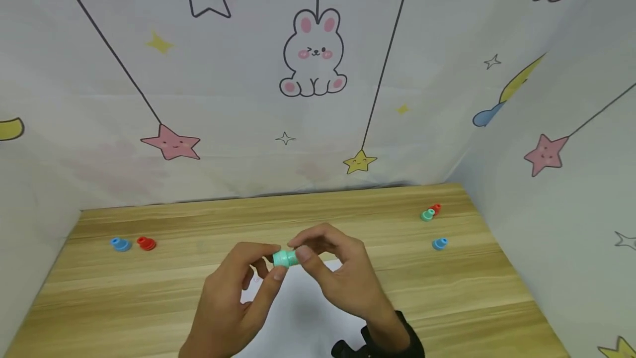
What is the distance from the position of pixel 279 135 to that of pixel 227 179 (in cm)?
18.7

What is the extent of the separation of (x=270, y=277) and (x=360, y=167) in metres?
0.43

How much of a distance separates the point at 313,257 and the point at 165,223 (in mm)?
474

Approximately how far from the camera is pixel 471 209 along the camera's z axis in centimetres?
66.3

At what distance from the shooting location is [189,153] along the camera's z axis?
0.50 m

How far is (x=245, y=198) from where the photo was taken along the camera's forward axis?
63.7 cm

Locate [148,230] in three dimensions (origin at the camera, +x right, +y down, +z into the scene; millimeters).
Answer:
(-399, 131, 559)

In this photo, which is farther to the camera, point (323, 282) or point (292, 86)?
point (292, 86)

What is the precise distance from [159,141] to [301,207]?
34.9cm

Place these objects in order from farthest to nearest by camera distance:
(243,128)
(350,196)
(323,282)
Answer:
1. (350,196)
2. (243,128)
3. (323,282)

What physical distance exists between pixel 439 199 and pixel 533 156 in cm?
23.3

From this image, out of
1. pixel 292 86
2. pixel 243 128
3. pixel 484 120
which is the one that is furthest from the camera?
pixel 484 120

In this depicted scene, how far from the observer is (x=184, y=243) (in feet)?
1.78

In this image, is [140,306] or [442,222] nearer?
[140,306]

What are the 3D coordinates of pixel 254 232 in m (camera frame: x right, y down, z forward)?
(-0.161, 0.143, 0.582)

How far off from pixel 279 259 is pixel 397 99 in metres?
0.39

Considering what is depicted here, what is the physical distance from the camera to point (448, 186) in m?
0.73

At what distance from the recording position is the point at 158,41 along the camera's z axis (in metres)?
0.33

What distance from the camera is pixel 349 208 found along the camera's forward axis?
0.65m

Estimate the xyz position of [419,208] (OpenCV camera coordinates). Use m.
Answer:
(0.261, 0.088, 0.656)

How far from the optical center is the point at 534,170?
523 mm

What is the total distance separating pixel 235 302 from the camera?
0.24 meters

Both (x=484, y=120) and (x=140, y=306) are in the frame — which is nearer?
(x=140, y=306)
